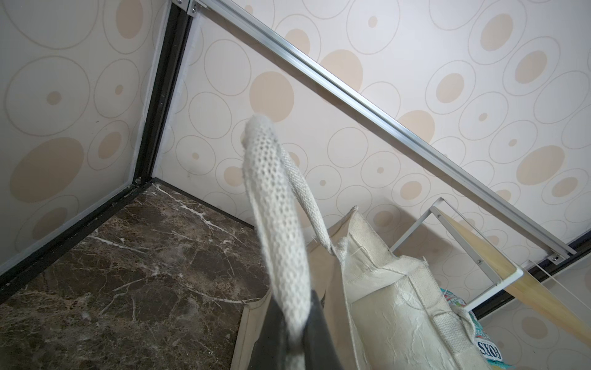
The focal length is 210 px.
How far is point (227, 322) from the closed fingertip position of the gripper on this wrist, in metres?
0.366

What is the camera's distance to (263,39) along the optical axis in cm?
40.9

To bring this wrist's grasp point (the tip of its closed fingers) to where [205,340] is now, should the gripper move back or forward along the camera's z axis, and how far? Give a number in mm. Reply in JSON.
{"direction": "forward", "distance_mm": 252}

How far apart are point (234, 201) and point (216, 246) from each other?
0.496 ft

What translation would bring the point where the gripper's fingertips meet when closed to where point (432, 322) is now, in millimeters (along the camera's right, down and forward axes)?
(158, 93, 138)

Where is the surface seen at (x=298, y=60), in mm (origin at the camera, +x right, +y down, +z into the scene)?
(12, -241, 429)

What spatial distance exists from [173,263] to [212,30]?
1.486ft

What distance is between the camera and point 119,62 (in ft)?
1.127

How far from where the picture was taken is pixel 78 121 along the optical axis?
0.323 metres

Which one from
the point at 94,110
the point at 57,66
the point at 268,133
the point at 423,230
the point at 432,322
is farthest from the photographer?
the point at 423,230

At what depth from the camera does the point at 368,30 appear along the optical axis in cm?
42.4

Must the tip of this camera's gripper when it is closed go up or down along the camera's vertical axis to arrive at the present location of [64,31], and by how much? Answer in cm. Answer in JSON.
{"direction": "up", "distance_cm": 22.3}

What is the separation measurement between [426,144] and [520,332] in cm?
70.5

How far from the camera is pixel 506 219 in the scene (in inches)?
24.31

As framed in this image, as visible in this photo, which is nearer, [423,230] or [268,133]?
[268,133]

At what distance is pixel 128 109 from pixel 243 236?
366mm

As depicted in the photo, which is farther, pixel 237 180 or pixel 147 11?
pixel 237 180

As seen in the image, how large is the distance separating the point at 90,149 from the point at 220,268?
0.321 meters

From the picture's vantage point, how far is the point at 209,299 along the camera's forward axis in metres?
0.398

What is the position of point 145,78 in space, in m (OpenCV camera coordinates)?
(-0.302, -0.206, 0.424)

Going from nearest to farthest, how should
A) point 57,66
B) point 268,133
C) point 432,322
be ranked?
point 268,133 → point 432,322 → point 57,66

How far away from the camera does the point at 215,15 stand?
16.55 inches

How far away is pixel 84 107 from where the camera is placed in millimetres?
321

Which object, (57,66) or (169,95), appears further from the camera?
(169,95)

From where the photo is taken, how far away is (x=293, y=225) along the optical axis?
0.070m

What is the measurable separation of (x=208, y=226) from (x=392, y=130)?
19.57 inches

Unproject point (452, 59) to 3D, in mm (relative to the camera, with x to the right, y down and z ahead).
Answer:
(341, -251, 440)
